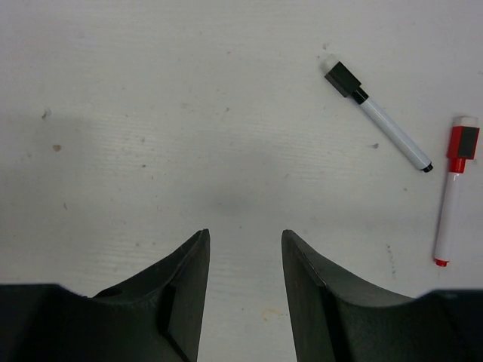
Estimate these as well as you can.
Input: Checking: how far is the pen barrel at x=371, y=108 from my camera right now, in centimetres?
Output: 21.6cm
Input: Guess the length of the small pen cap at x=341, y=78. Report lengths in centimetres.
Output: 3.4cm
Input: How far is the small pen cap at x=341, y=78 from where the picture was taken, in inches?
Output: 8.2in
